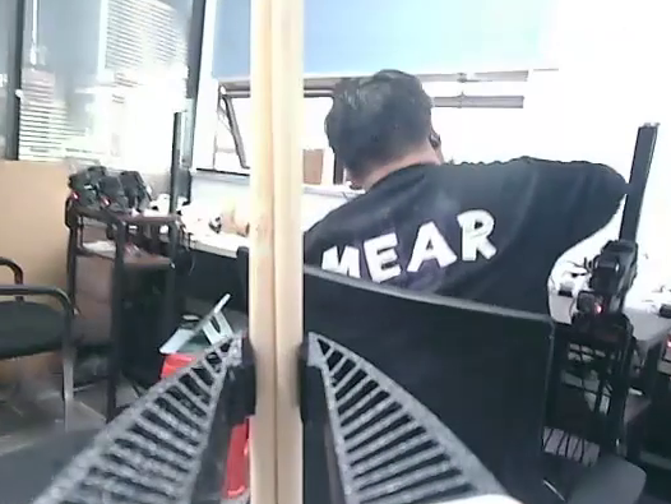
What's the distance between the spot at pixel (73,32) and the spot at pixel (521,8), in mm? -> ~2009 mm
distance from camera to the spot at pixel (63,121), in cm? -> ~272.7 cm
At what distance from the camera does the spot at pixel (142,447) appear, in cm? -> ~9.3 cm
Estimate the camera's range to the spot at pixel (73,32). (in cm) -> ~270.9 cm
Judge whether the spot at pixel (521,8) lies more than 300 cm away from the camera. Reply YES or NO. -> NO
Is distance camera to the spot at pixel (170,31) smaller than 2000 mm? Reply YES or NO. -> NO
